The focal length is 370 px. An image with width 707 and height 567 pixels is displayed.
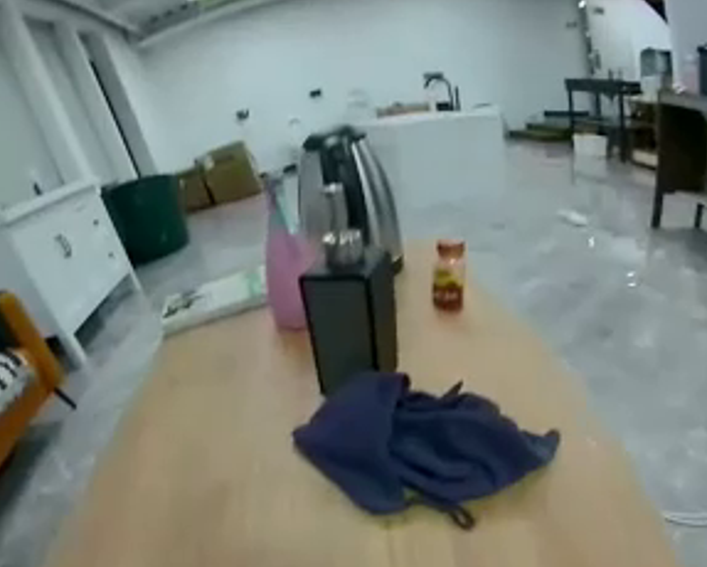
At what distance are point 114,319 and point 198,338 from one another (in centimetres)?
181.5

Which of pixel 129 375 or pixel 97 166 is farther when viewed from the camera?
pixel 97 166

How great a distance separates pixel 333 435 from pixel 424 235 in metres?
2.147

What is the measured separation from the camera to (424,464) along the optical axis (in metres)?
0.268

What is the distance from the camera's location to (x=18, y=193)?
1.774 meters

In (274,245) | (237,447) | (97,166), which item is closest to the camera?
(237,447)

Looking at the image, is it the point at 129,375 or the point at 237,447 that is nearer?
the point at 237,447

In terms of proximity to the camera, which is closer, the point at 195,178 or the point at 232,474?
the point at 232,474

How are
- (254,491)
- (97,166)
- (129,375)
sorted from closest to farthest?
(254,491) → (129,375) → (97,166)

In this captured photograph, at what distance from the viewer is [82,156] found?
2.806 m

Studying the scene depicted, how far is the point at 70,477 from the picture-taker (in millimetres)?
806

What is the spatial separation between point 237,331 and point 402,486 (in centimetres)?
34.9

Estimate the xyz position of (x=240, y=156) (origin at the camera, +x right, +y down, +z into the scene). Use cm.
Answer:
(-125.5, -157.8, 453.7)

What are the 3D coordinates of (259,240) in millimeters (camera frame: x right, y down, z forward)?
(-676, -341, 2851)

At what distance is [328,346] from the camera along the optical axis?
0.334 metres

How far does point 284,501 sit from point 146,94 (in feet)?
19.645

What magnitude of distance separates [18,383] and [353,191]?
1.071 metres

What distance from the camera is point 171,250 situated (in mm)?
3042

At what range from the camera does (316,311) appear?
319mm

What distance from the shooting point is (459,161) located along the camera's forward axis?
9.214ft

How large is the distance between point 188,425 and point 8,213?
5.103ft

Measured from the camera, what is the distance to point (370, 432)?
27.9 centimetres

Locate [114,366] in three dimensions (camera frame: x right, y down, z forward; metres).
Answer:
(-1.052, 0.320, 1.415)
